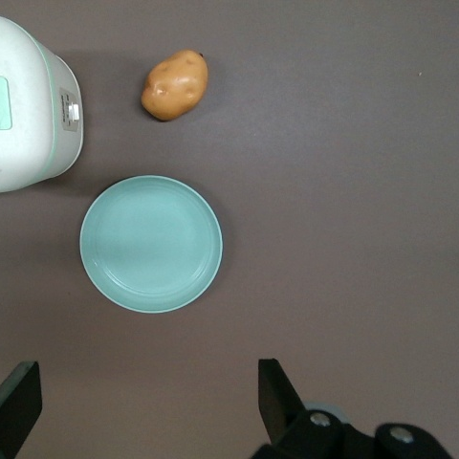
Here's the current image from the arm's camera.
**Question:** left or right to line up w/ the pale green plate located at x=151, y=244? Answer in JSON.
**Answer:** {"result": "left"}

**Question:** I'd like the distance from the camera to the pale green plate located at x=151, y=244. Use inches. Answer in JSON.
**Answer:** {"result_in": 20.7}

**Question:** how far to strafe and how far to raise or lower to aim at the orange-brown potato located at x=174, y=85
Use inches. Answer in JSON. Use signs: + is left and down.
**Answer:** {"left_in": -0.2, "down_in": -7.3}

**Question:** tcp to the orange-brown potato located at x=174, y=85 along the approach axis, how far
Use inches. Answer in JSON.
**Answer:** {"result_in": 12.0}

